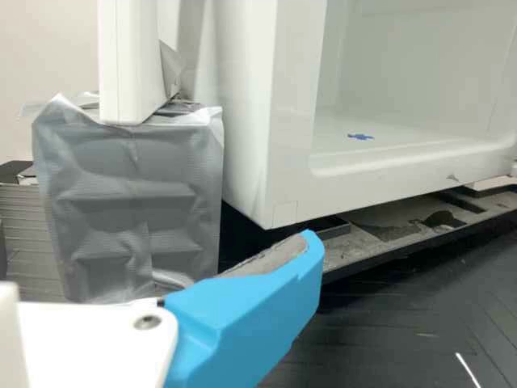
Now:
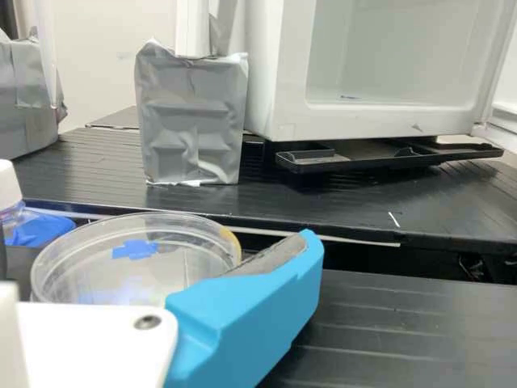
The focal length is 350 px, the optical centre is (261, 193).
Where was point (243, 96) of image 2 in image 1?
[218, 172]
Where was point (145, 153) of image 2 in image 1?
[65, 268]
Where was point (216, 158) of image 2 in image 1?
[181, 263]
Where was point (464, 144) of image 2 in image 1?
[504, 186]
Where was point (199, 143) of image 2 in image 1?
[152, 245]
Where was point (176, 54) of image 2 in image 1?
[102, 119]
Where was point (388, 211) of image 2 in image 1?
[456, 348]
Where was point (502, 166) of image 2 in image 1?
out of view
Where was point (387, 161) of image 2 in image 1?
[428, 241]
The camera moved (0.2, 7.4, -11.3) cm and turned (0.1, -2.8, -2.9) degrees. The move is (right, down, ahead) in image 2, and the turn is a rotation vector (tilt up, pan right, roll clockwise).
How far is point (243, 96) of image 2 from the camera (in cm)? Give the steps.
Same point in image 1: (218, 172)
Lens distortion: small
Without the rotation = (218, 172) rotated by (-0.1, 2.8, 2.9) degrees = (236, 171)
Shift in y = 171 − 96 = 75 px
Pixels from centre = 171 − 193 = -22 px
Depth = (focal length × move down − pixels from centre × move ahead) / shift = (350 × 7.4 − (-22) × (-11.3)) / 75 = (2590 − 248.6) / 75 = 2341.4 / 75 = 31.2 cm
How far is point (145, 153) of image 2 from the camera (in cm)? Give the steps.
Same point in image 1: (65, 268)
Lens distortion: small
Without the rotation = (65, 268) rotated by (-0.1, 2.8, 2.9) degrees = (83, 257)
Shift in y = 257 − 153 = 104 px
Pixels from centre = 257 − 193 = 64 px
Depth = (focal length × move down − pixels from centre × move ahead) / shift = (350 × 7.4 − 64 × (-11.3)) / 104 = (2590 − (-723.2)) / 104 = 3313.2 / 104 = 31.9 cm
